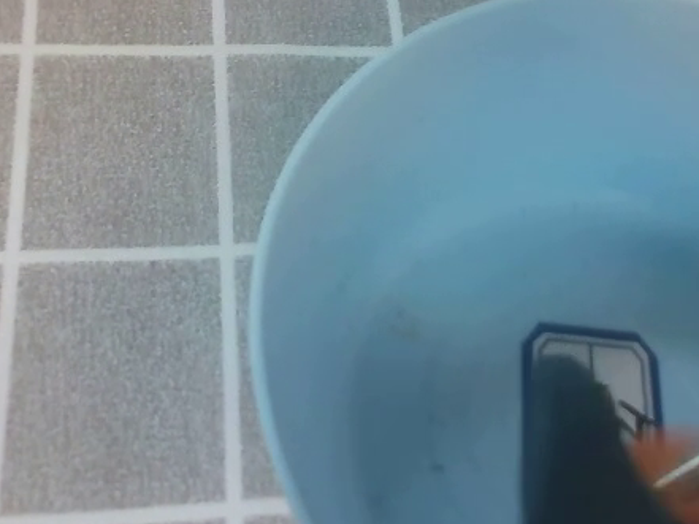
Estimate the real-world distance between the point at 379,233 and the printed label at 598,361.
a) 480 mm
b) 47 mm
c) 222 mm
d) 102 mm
b
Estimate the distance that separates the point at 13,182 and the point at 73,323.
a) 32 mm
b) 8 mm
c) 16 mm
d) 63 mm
a
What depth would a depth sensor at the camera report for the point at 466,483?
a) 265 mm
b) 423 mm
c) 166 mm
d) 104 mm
c
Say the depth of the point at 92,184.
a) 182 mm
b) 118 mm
a
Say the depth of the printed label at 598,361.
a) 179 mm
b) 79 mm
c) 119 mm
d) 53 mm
a
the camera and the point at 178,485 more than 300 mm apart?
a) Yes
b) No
b
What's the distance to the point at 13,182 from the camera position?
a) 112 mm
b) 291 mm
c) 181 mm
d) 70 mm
c
